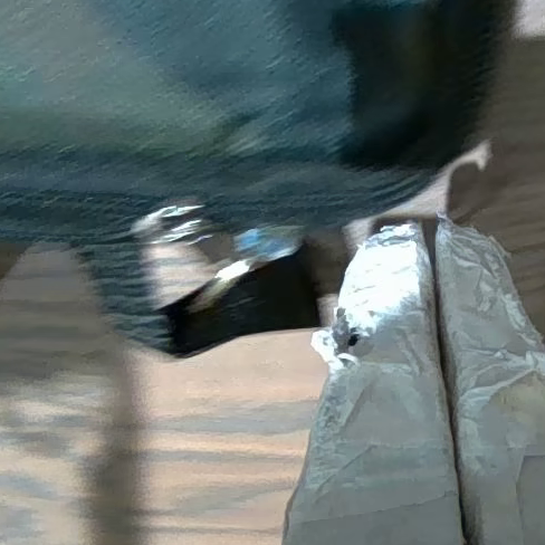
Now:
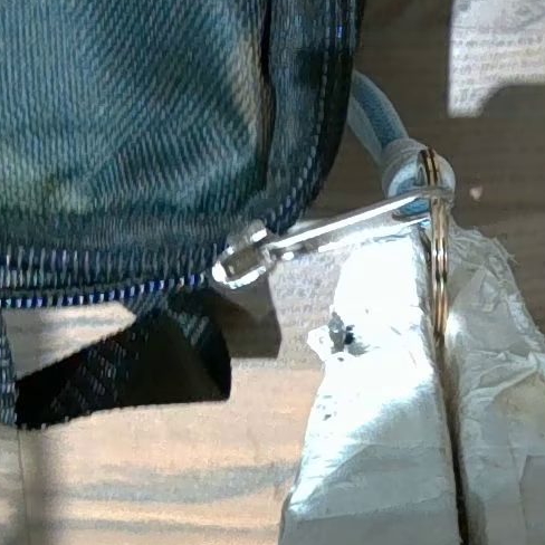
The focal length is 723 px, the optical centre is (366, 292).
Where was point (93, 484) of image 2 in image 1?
[179, 416]
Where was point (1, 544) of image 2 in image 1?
[92, 473]
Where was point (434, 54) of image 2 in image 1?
out of view
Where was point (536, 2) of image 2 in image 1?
out of view
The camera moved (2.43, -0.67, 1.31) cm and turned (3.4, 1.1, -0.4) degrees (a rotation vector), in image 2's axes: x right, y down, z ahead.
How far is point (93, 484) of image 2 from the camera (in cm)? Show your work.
Same point in image 1: (179, 416)
Lens distortion: small
With the camera's turn undone = (179, 416) rotated by (-3.4, -1.1, 0.4) degrees = (161, 460)
Disparity in x = 161 - 93 = 68 px
Pixels from centre = 161 - 366 = -205 px
Depth = (focal length × move right - pixels from centre × move ahead) / disparity = (723 × 2.43 - (-205) × 1.31) / 68 = (1756.89 - (-268.55)) / 68 = 2025.44 / 68 = 29.8 cm
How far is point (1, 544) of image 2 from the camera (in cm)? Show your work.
Same point in image 1: (92, 473)
Lens distortion: small
With the camera's turn undone = (92, 473) rotated by (-3.4, -1.1, 0.4) degrees = (70, 519)
Disparity in x = 70 - 1 = 69 px
Pixels from centre = 70 - 366 = -296 px
Depth = (focal length × move right - pixels from centre × move ahead) / disparity = (723 × 2.43 - (-296) × 1.31) / 69 = (1756.89 - (-387.76)) / 69 = 2144.65 / 69 = 31.1 cm
